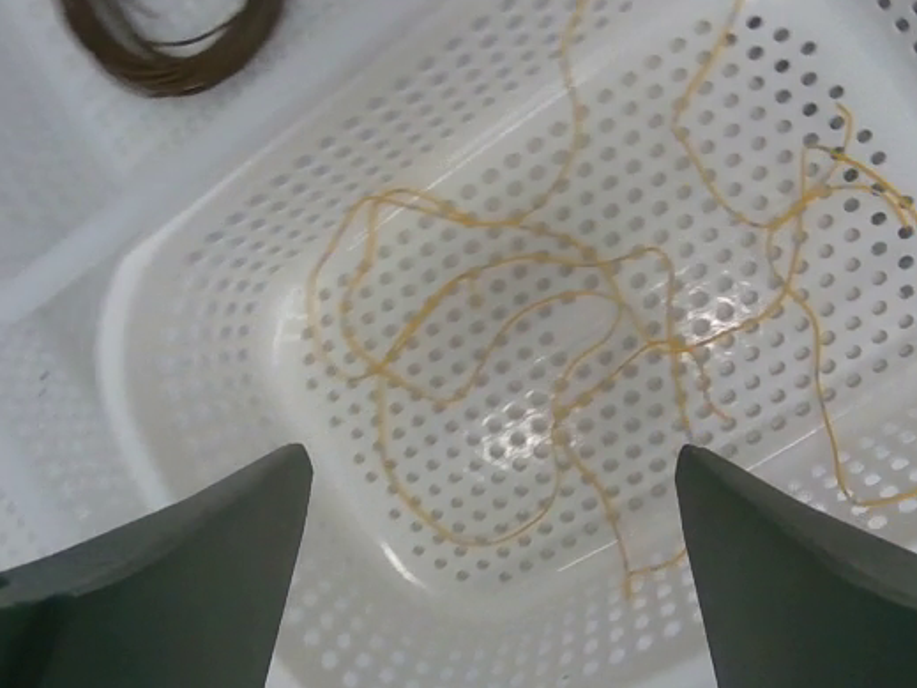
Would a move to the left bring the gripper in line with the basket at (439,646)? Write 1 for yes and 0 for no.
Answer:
1
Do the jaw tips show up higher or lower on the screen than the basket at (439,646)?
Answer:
In the 2D image, the jaw tips appear higher than the basket at (439,646).
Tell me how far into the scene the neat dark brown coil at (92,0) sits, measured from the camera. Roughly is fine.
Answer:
Its depth is about 0.32m.
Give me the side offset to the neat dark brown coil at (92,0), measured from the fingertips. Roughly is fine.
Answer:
Approximately 0.19m to the left.
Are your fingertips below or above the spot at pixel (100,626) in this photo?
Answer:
The fingertips appear above the spot at pixel (100,626) in the photo.
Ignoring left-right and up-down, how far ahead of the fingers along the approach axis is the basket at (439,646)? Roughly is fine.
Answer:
Close to 0.03m.
